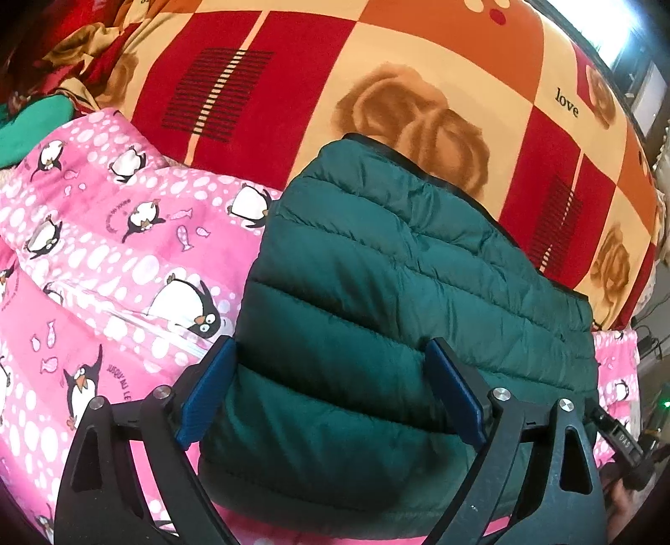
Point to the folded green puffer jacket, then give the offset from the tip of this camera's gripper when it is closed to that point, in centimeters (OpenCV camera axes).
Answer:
(377, 294), offset (2.2, -2.6, -0.6)

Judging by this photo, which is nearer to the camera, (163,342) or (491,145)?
(163,342)

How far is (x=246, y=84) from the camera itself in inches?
9.49

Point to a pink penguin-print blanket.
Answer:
(96, 268)

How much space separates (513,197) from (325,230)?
28.5 centimetres

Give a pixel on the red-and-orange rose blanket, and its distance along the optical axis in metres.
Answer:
(377,63), 0.225 metres

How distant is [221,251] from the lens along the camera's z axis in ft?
0.644

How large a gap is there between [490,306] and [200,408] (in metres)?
0.157

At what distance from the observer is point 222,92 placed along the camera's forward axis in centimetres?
24.2

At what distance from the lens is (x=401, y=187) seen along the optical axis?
0.167 metres

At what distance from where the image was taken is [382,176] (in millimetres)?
165

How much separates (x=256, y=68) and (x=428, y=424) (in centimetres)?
38.0

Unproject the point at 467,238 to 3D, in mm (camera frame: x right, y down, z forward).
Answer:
(98, -27, 168)

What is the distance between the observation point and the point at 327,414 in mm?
98

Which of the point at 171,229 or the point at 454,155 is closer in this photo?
the point at 171,229

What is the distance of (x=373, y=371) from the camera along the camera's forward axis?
0.107 m

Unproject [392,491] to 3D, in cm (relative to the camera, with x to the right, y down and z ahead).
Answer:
(2.6, 9.3, 8.0)

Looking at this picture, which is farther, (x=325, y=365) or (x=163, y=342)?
(x=163, y=342)

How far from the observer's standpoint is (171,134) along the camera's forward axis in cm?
25.1

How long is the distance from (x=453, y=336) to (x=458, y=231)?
8.2cm
